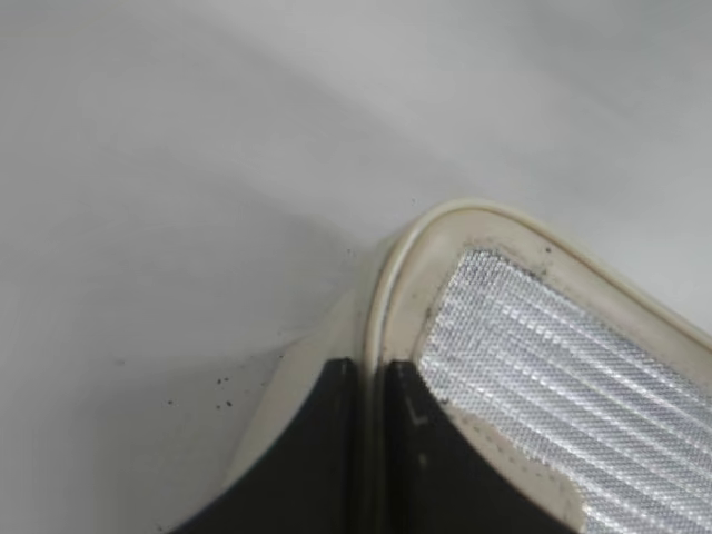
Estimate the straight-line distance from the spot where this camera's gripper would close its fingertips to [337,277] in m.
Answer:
0.164

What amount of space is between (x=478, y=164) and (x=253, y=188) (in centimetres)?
13.8

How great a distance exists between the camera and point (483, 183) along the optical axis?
1.080 ft

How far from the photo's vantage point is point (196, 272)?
265mm

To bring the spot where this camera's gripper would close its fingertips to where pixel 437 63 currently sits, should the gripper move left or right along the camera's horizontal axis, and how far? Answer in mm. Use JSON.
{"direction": "right", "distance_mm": 50}

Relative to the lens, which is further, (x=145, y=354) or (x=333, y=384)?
(x=145, y=354)

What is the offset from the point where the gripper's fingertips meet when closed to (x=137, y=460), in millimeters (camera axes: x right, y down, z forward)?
(-93, 52, 109)

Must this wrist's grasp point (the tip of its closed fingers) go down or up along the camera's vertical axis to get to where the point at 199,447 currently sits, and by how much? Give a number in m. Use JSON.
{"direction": "down", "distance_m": 0.050}

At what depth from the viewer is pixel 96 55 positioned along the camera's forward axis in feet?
0.963

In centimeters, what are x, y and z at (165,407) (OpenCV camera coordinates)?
(-8.3, 6.9, 23.9)

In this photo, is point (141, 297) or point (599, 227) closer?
point (141, 297)

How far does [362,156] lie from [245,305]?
11.0 centimetres

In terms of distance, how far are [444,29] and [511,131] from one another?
8.4cm

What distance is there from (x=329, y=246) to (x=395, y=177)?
0.197 feet

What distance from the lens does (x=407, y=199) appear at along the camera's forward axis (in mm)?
311

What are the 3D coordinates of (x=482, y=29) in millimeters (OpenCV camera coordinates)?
(86, -150, 377)

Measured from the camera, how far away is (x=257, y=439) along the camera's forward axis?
23.9cm

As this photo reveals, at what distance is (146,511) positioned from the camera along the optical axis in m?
0.223

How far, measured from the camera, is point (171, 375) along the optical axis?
0.803 ft

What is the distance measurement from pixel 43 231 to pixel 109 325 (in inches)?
2.13

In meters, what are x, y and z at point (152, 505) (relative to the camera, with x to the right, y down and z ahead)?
(-0.082, 0.104, 0.225)

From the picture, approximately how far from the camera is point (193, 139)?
0.290 metres

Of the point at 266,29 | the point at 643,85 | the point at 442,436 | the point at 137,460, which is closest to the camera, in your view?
the point at 442,436

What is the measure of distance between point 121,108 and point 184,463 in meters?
0.179

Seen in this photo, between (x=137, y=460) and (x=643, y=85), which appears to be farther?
(x=643, y=85)

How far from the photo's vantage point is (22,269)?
0.245 meters

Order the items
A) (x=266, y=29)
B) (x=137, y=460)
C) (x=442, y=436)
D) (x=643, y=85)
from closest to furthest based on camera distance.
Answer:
1. (x=442, y=436)
2. (x=137, y=460)
3. (x=266, y=29)
4. (x=643, y=85)
